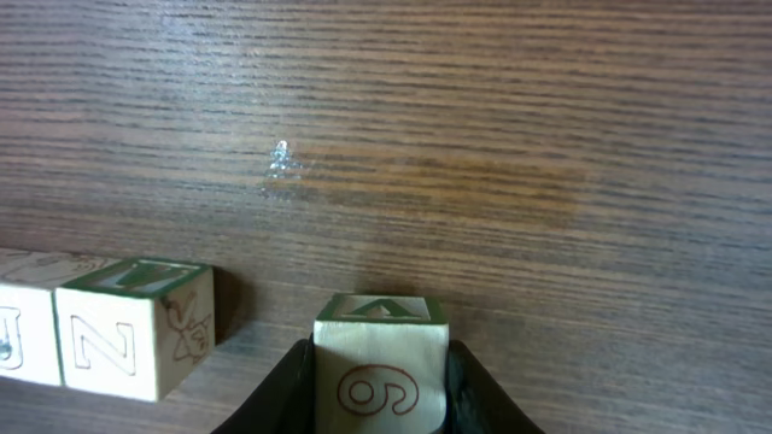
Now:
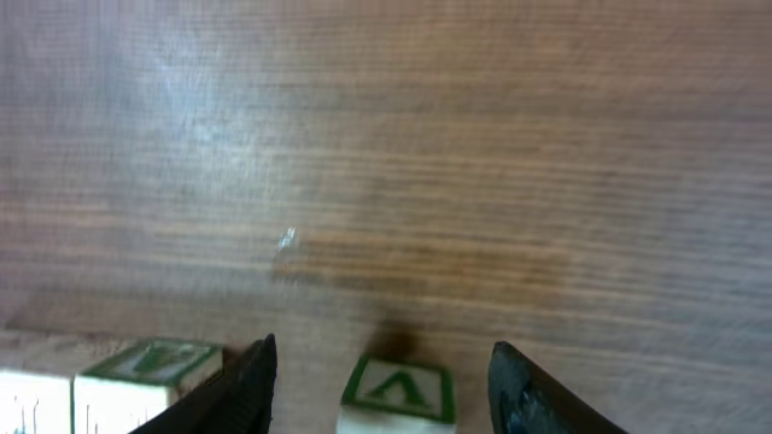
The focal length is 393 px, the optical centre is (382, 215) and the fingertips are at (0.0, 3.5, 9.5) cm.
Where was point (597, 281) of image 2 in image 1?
[615, 198]
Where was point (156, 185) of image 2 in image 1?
[135, 89]
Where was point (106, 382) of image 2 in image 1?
[89, 294]
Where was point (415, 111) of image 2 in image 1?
[422, 4]
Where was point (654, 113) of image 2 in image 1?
[696, 6]
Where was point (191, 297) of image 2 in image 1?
[177, 213]
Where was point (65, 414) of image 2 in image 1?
[49, 323]
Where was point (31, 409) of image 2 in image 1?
[14, 319]
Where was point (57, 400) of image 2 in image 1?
[39, 310]
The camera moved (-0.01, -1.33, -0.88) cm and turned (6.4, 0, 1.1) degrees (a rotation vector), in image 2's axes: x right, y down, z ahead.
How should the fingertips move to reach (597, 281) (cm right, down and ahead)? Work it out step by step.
Same point in image 1: (615, 198)
Lens distortion: small
Without the rotation = (615, 198) rotated by (-6.4, 0, -1.1) degrees = (615, 237)
Shift in y = 237 - 281 = -44 px
Pixels from centre = 237 - 215 = 22 px
Depth = (focal length * move down - pixels from centre * move ahead) / shift = (393 * (-1.33) - 22 * (-0.88)) / (-44) = (-522.69 - (-19.36)) / (-44) = -503.33 / (-44) = 11.4 cm
Right of the camera = (x - centre x) * depth / focal length = (597 - 382) * 11.4 / 393 = 6.2 cm
Down from the camera = (y - centre y) * depth / focal length = (281 - 215) * 11.4 / 393 = 1.9 cm
From the fingertips = (right, down, depth) - fingertips = (6.2, 1.9, 11.4) - (0.0, 3.5, 9.5) = (6.2, -1.6, 1.9) cm
Between the fingers? no
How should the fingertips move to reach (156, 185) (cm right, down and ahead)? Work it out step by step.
Same point in image 1: (135, 89)
Lens distortion: small
Without the rotation = (135, 89) rotated by (-6.4, 0, -1.1) degrees = (140, 140)
Shift in y = 140 - 185 = -45 px
Pixels from centre = 140 - 215 = -75 px
Depth = (focal length * move down - pixels from centre * move ahead) / shift = (393 * (-1.33) - (-75) * (-0.88)) / (-45) = (-522.69 - 66) / (-45) = -588.69 / (-45) = 13.1 cm
Right of the camera = (x - centre x) * depth / focal length = (156 - 382) * 13.1 / 393 = -7.5 cm
Down from the camera = (y - centre y) * depth / focal length = (185 - 215) * 13.1 / 393 = -1.0 cm
From the fingertips = (right, down, depth) - fingertips = (-7.5, -1.0, 13.1) - (0.0, 3.5, 9.5) = (-7.5, -4.5, 3.6) cm
Between the fingers? no
